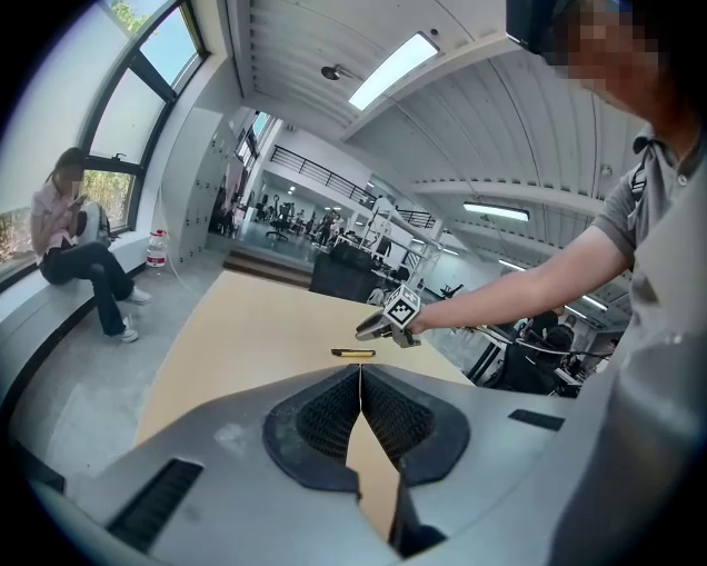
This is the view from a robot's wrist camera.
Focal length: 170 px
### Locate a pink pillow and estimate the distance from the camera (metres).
No pink pillow in view.

### How long would a straight line from the knife at <355, 353> to the point at <250, 293> be in metres? Round it. Digits only.
0.4

### Has the point at <493, 275> got more than 8m of space between it and the camera? Yes or no?
No.

